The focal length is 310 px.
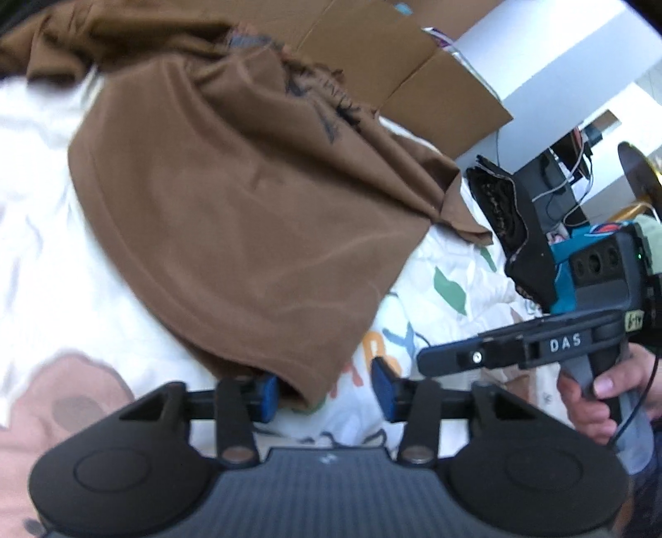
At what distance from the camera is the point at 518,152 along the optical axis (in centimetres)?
62.4

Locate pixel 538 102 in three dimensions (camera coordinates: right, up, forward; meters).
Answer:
(0.498, 0.450, 0.497)

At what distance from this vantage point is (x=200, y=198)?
17.7 cm

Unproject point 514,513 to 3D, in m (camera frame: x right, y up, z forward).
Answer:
(0.033, -0.041, 0.036)

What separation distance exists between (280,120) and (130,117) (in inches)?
4.65

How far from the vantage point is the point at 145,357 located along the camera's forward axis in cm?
13.7

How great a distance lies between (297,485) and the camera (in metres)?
0.051

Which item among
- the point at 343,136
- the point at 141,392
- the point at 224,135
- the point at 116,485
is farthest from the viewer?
the point at 343,136

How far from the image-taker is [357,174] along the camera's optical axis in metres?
0.280

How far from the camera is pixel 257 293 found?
17.9cm

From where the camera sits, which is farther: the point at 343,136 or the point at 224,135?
the point at 343,136

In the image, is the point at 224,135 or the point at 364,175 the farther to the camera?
the point at 364,175

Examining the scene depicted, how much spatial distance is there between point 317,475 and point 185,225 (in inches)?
6.30

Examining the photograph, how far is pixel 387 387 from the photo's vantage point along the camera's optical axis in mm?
111

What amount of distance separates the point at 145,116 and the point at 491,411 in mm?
252

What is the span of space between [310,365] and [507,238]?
0.513 metres

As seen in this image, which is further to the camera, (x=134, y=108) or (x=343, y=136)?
(x=343, y=136)

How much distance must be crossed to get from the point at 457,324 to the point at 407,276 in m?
0.084

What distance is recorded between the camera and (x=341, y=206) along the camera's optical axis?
272mm

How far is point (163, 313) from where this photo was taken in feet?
0.449

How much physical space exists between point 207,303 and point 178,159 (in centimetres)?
10.4

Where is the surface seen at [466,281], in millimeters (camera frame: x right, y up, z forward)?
(183, 12, 382)

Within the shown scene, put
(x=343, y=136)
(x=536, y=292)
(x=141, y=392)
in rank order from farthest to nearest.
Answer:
(x=536, y=292) > (x=343, y=136) > (x=141, y=392)
